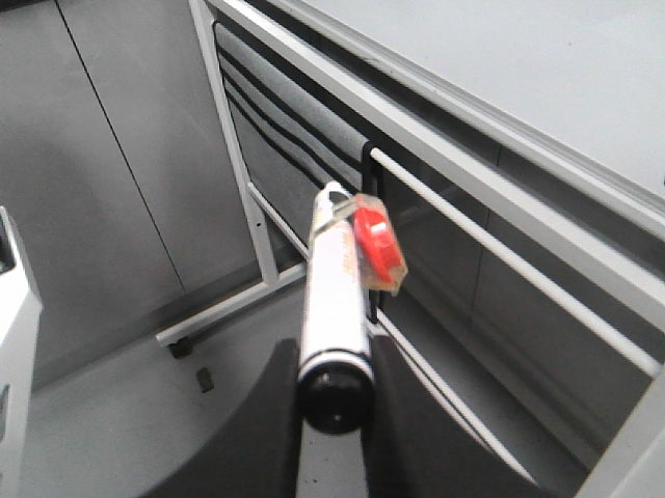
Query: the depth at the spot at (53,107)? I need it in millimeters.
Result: Roughly 820 millimeters
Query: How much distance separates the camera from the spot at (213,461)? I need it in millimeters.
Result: Roughly 69 millimeters
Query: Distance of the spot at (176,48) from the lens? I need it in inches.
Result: Roughly 33.4 inches
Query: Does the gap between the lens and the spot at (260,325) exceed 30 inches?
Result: Yes
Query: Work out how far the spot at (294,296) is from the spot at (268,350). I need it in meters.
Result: Roughly 0.169 meters
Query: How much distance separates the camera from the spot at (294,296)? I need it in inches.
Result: Roughly 52.4 inches
